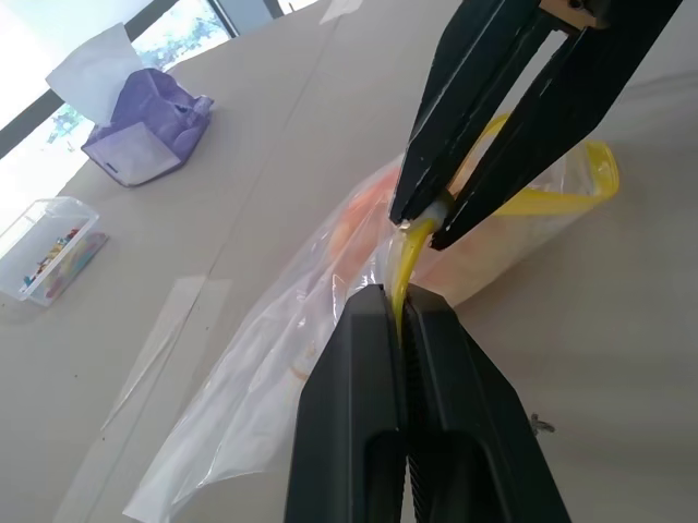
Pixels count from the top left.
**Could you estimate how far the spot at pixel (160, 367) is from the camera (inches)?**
10.3 in

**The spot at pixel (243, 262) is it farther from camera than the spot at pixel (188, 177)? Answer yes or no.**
no

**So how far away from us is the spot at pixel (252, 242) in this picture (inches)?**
11.8 in

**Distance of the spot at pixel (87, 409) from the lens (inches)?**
10.6 in

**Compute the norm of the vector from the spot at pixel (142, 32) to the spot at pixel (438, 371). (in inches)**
39.3 in

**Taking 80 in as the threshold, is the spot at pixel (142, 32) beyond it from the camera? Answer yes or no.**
no

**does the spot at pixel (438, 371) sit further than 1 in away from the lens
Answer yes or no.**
yes

